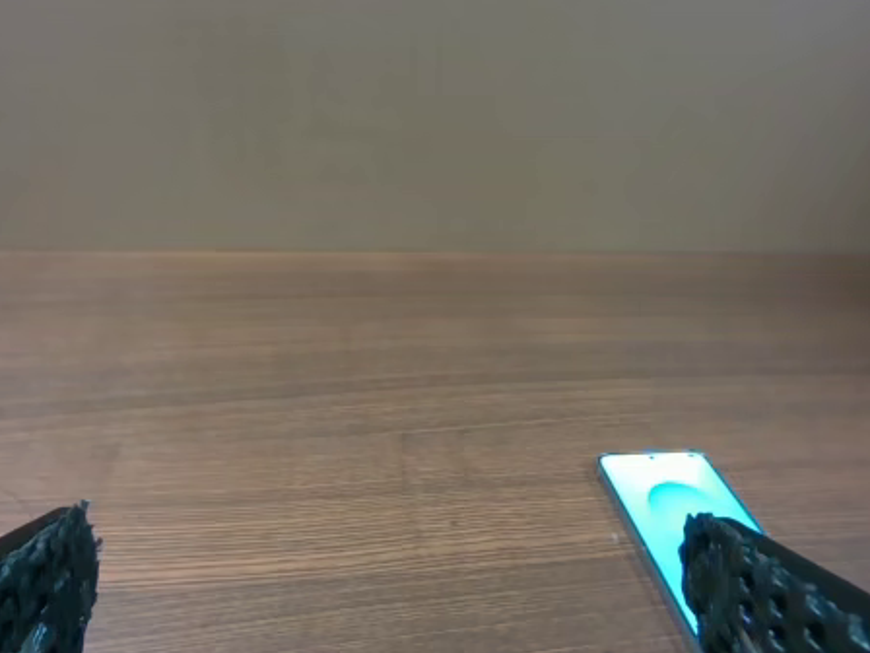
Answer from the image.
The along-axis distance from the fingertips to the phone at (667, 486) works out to 21.0 cm.
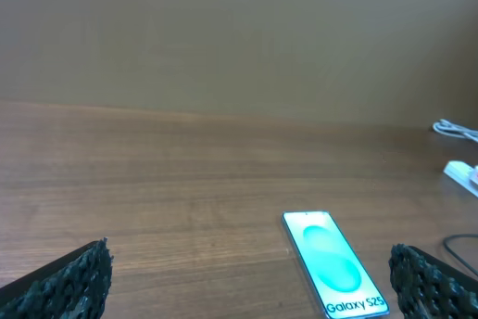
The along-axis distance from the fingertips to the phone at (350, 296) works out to 13.5 cm.
